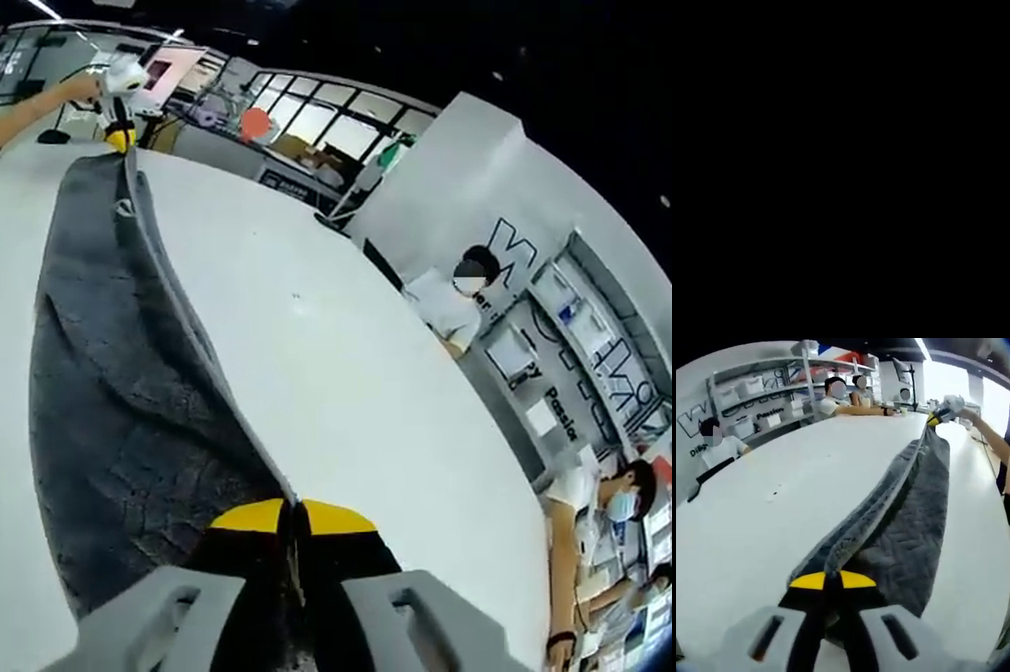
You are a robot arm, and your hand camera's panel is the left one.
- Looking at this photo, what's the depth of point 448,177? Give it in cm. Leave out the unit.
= 244.4
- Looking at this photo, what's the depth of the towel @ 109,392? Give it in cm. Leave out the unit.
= 16.3
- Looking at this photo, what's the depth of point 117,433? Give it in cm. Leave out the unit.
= 14.8
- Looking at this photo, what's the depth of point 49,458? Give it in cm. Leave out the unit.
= 10.4
